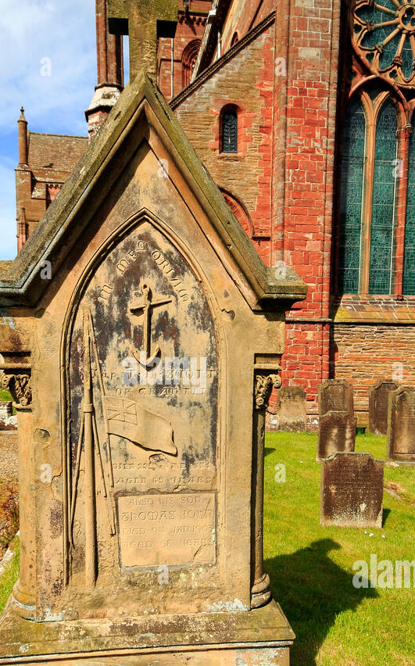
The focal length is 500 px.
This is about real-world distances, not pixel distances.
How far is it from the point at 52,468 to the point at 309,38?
14.2 metres

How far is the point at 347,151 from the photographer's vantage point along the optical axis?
1565 centimetres

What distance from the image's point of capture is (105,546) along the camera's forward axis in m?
2.56

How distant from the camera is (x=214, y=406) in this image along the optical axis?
2742 mm

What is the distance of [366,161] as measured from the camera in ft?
51.5

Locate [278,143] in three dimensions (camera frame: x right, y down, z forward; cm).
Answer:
(173, -467, 1376)

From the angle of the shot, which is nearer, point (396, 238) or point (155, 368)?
point (155, 368)

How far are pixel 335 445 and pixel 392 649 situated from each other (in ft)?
19.8

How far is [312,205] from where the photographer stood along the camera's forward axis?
537 inches

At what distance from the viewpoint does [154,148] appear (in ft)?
9.07

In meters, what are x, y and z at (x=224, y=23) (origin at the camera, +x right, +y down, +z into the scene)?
(0.57, -12.58, 23.10)

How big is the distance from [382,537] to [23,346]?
5213 millimetres

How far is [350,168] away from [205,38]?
13814 mm

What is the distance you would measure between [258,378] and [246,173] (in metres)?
13.1

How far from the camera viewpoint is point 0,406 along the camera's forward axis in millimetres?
15229

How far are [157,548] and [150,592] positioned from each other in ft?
0.81

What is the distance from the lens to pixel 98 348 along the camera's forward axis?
2.63 m

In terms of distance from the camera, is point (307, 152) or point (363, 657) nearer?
point (363, 657)

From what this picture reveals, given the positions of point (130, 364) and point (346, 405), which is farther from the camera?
point (346, 405)

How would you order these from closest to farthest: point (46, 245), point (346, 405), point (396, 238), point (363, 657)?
point (46, 245) → point (363, 657) → point (346, 405) → point (396, 238)

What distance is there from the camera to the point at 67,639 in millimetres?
2330

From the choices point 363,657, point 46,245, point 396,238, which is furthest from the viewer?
point 396,238

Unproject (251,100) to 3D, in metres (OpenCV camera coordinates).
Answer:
(1.12, -6.26, 15.08)
